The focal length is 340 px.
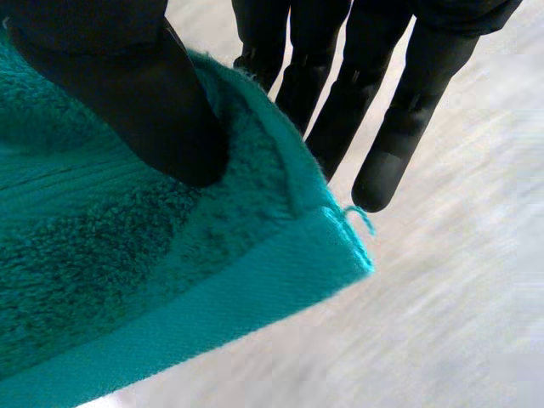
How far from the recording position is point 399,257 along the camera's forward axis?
592 millimetres

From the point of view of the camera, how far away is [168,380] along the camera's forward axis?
551 mm

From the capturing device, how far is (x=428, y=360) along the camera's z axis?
60.5 centimetres

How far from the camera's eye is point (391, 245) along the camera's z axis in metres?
0.590

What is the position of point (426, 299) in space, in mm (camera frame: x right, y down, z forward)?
(283, 177, 600)

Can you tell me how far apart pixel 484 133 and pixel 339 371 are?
501 mm

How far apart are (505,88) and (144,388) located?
0.821 m

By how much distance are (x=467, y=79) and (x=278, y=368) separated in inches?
24.11

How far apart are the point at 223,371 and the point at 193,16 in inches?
23.15

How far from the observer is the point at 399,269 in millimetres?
593

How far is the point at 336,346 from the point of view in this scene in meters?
0.583

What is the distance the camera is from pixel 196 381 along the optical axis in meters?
0.556

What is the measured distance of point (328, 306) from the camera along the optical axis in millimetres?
580

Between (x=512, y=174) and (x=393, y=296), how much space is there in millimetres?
318

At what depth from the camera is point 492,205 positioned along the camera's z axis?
612 millimetres

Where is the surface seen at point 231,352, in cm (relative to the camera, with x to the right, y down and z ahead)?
(-6.3, 25.4, 56.2)

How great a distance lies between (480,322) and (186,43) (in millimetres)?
714

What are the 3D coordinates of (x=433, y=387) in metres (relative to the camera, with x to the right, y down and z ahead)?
(0.300, 0.341, 0.607)
